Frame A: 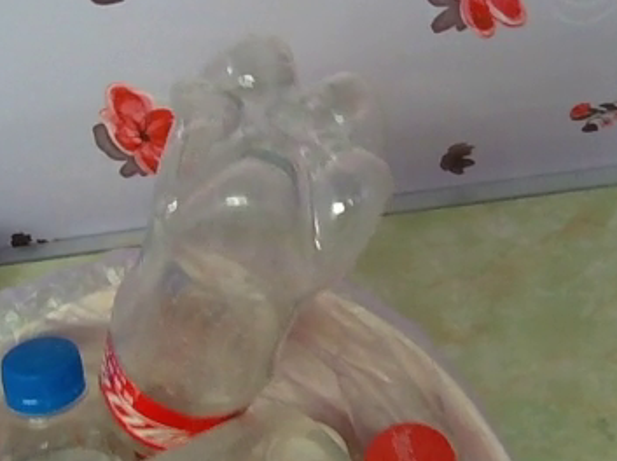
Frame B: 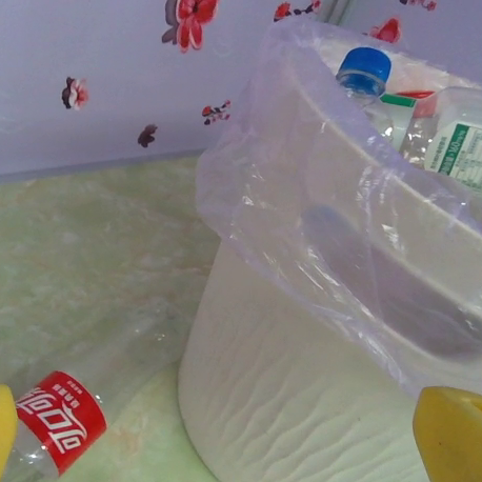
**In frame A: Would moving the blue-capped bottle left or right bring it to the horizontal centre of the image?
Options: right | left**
right

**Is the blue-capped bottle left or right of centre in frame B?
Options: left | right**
right

